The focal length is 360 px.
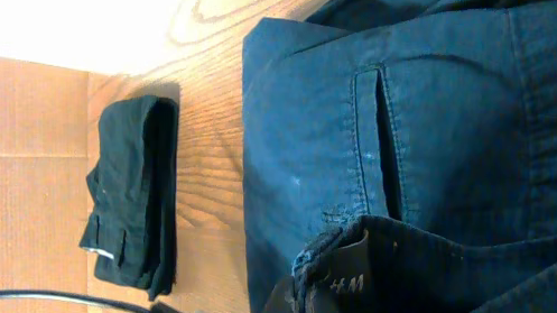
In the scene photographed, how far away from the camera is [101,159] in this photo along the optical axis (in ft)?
1.75

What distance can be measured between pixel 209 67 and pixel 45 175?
66.1 cm

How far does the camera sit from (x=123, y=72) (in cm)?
66.8

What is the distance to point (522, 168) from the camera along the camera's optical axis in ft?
0.49

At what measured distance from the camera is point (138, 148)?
454 mm

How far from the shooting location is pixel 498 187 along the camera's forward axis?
0.15 m

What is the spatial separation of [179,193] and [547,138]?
1.276 feet

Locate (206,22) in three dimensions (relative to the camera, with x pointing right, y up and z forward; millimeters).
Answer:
(-78, 147, 411)

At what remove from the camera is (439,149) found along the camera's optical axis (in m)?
0.17

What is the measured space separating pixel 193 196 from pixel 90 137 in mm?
584

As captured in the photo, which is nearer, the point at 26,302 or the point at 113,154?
the point at 113,154

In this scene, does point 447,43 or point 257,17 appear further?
point 257,17

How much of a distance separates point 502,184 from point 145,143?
1.273ft

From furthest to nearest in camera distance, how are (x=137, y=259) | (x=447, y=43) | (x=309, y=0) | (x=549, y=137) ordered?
(x=137, y=259), (x=309, y=0), (x=447, y=43), (x=549, y=137)

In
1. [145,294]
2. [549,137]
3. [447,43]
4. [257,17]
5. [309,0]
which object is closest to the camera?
[549,137]

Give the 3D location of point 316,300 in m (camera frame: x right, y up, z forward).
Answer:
(0.008, -0.030, 0.075)

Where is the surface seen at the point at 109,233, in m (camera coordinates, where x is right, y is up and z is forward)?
(-0.236, -0.109, 0.519)

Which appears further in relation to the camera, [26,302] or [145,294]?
[26,302]

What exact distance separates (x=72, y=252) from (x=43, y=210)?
11.8 centimetres

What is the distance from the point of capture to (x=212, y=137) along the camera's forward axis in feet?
1.28

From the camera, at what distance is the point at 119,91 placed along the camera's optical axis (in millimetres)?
692

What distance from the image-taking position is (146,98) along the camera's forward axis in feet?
1.53
